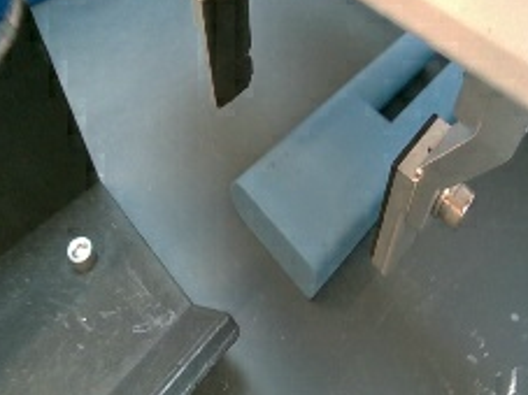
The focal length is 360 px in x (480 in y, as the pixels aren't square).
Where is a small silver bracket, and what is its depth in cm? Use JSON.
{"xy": [429, 182], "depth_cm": 9.6}
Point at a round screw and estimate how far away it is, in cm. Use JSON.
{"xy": [80, 252], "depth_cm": 14.9}
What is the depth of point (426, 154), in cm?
9.8
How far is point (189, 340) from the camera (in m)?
0.12
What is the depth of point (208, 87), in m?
0.22
